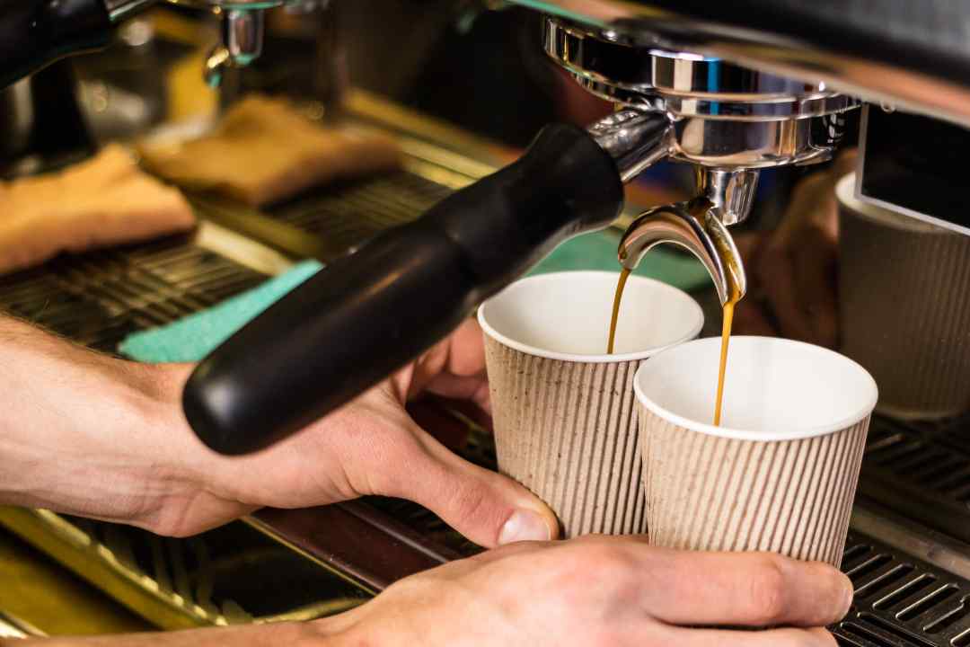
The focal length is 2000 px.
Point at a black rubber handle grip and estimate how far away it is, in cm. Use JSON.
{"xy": [398, 295], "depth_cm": 54.5}
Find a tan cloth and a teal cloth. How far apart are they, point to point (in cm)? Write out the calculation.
Tan cloth: at (269, 155), depth ≈ 105.8 cm
Teal cloth: at (271, 290), depth ≈ 90.2 cm
Difference across the image ≈ 7.8 cm
Depth difference = 105.8 - 90.2 = 15.6 cm
Distance = √(difference across the image² + depth difference²) = √(7.8² + 15.6²) = 17.4 cm
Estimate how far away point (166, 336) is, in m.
0.860
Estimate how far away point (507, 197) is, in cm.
55.7
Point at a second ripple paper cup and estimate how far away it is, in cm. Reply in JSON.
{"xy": [578, 389], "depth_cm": 65.4}
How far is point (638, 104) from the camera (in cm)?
61.2
